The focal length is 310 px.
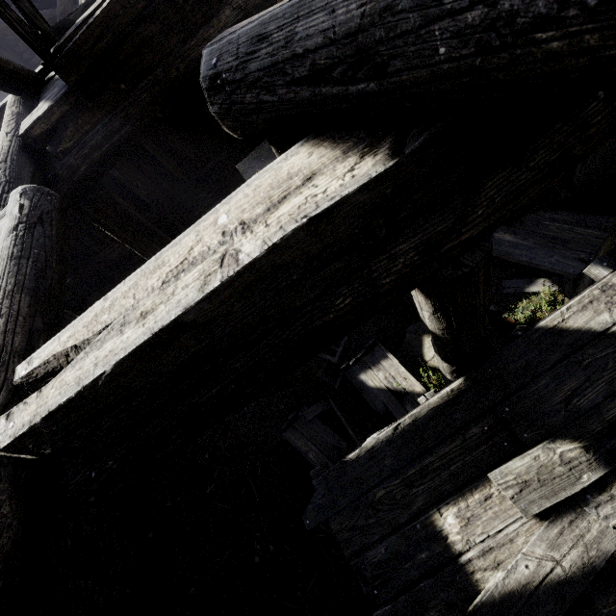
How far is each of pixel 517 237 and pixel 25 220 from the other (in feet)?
23.5

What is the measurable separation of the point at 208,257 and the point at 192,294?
0.16 m

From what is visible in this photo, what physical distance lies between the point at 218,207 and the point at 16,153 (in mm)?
3968

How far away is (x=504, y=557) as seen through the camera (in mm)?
2678

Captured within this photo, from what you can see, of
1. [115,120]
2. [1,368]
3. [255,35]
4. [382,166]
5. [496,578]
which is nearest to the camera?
[382,166]

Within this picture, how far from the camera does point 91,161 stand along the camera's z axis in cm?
395

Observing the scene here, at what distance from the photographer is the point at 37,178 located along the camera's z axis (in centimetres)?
353

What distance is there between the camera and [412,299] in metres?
6.79

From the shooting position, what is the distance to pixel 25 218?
237 centimetres

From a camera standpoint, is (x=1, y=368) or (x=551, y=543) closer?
(x=1, y=368)

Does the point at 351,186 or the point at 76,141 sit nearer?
the point at 351,186

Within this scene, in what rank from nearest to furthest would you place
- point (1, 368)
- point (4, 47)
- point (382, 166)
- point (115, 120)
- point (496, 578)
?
point (382, 166), point (1, 368), point (496, 578), point (115, 120), point (4, 47)

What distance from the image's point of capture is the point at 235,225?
4.02 feet

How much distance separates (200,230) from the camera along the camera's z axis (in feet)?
4.27

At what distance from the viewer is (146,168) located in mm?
6801

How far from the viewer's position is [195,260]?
48.4 inches

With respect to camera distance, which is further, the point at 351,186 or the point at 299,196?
the point at 299,196

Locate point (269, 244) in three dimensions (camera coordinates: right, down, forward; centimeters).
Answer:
(-14, -23, 112)

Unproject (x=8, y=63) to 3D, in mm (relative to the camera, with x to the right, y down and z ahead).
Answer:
(-4053, -3312, 4164)

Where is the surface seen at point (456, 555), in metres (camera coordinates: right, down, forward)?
(1.36, 2.26, 2.81)

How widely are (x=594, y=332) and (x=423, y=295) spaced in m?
2.37

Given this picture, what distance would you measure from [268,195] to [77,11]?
204 inches

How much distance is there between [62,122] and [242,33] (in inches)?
151
